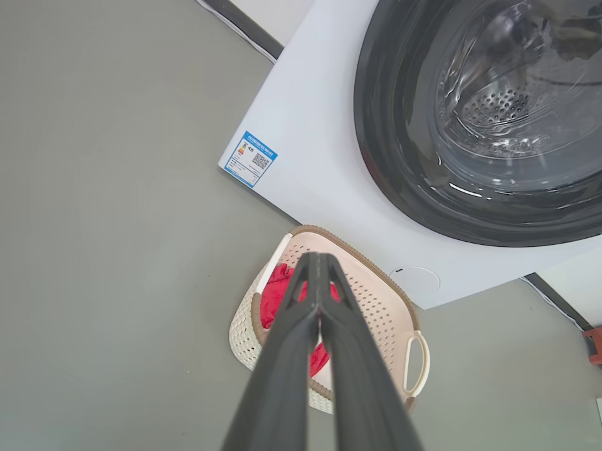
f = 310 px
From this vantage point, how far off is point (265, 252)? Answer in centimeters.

~61.9 centimeters.

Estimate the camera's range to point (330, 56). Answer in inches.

~16.2 inches.

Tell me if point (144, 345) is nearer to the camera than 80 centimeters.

Yes.

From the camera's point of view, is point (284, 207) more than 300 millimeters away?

Yes.

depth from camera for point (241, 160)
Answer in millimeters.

~600 millimeters.

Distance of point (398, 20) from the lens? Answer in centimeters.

~33.7 centimeters.

